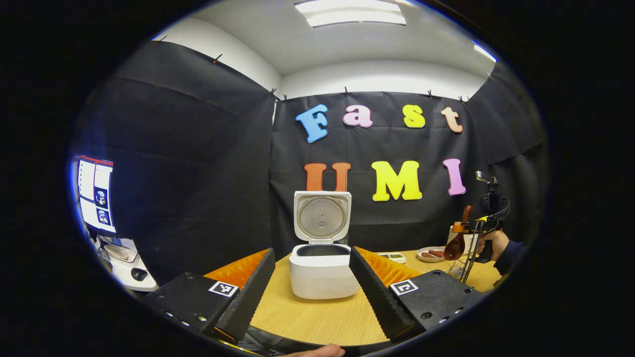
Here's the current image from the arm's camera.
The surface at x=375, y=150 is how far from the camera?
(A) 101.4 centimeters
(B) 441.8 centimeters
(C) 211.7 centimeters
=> A
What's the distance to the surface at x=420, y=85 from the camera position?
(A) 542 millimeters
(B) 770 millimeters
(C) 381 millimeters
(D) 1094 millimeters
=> D
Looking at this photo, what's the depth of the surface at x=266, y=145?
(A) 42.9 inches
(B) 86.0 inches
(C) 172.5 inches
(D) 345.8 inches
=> A
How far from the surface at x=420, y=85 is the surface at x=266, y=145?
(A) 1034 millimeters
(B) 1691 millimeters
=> B
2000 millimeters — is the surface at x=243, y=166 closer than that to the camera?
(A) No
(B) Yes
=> B
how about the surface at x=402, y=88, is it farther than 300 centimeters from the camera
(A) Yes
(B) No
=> B
